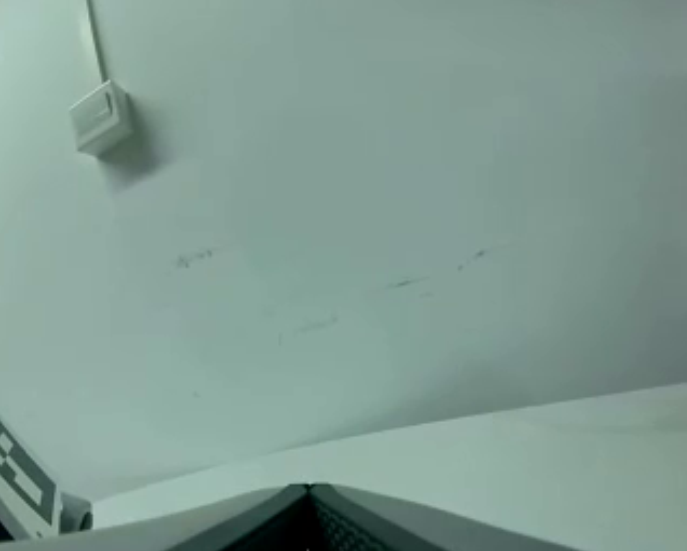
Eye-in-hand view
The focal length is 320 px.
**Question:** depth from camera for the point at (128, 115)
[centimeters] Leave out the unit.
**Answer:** 41.7

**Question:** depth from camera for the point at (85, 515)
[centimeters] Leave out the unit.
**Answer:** 11.9

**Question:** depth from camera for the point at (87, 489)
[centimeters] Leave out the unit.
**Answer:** 43.0

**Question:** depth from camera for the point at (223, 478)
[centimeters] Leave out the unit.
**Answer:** 37.5

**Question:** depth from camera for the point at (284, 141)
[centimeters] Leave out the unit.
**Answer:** 42.2

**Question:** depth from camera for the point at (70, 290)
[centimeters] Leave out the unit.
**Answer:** 43.3

